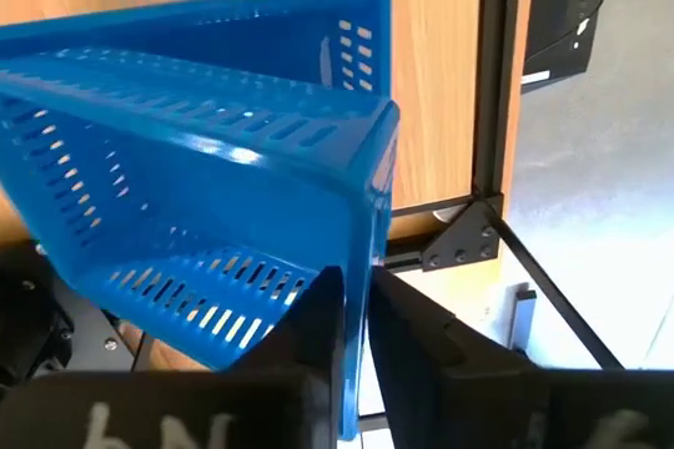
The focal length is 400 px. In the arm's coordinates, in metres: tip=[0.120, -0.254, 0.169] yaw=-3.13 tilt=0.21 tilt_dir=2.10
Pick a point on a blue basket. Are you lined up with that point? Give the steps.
Blue basket: at (197, 187)
Where the gripper would land: (347, 290)
Gap right in the picture ≈ -0.051 m
Gap up in the picture ≈ -0.004 m
Picture right, in the arm's axes = (cos(yaw), sin(yaw)) = (cos(-3.13), sin(-3.13)) = (-1.000, -0.012)
Picture up, in the arm's axes = (-sin(yaw), cos(yaw)) = (0.012, -1.000)
Move = gap right · picture right + gap up · picture up = -0.051 · (-1.000, -0.012) + (-0.004) · (0.012, -1.000) = (0.051, 0.005) m
New position = tip + move = (0.120, -0.254) + (0.051, 0.005) = (0.171, -0.249) m
Length of the move = √(0.051² + 0.005²) = 0.051 m
Lined up (within 0.02 m)? 0.051 ≥ 0.02, so no
